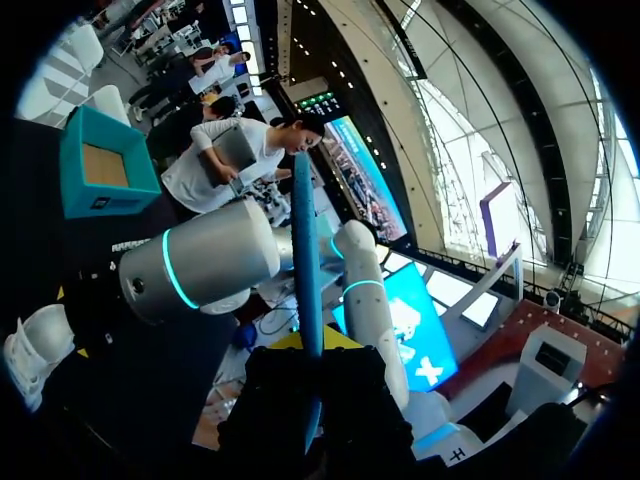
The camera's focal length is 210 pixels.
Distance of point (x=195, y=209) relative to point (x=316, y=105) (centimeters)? 735.6 centimeters
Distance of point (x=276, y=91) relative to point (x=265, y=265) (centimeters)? 876.7 centimeters
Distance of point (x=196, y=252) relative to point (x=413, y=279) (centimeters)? 137.8 centimeters
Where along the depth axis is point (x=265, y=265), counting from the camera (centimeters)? 20.5 centimeters
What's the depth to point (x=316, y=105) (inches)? 255.8 inches
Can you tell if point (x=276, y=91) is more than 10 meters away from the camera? Nope
